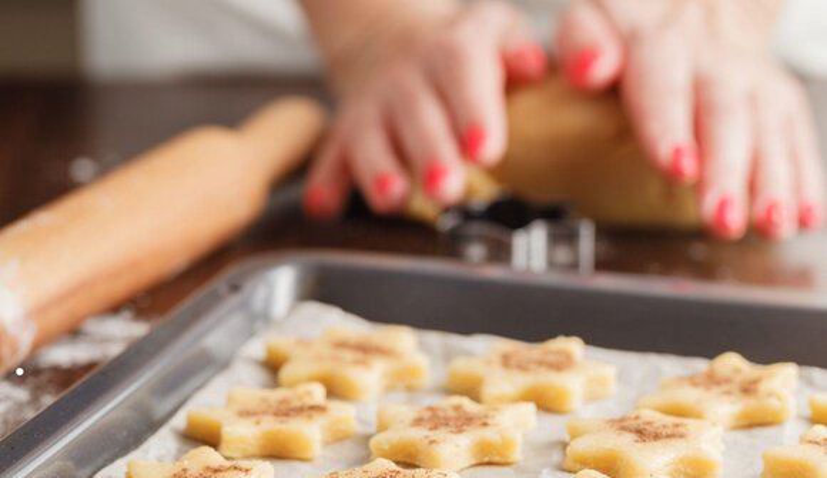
How much length does the raw cookie dough located at (533, 375) have? Answer: 5.6cm
Measure longest side of the star-shaped cookie located at (274, 423). Answer: 5.3cm
Kindly provide the distance between the raw cookie dough located at (533, 375) and the star-shaped cookie located at (274, 423). Answer: 9.5cm
How much does the metal star cookie cutter measure along its longest side? Answer: 6.5cm
